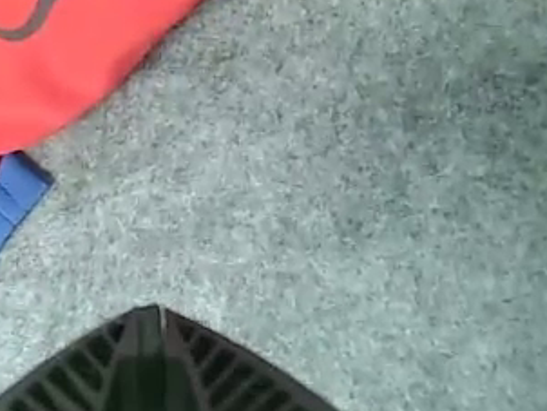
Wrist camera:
- Report the point-to-point distance between the spot at column 15, row 163 and the spot at column 357, row 6. Give it in meters. Just the number.
= 0.115
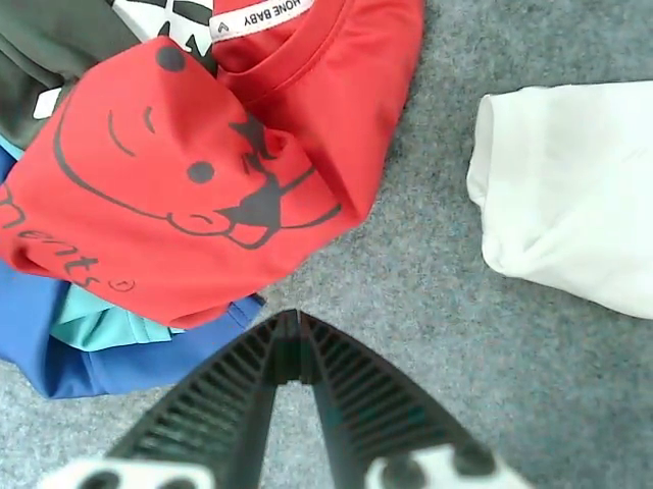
- Report the point-to-point distance between the blue shirt at column 61, row 357 and the spot at column 217, row 259. Give it in meters. Just the number.
= 0.116
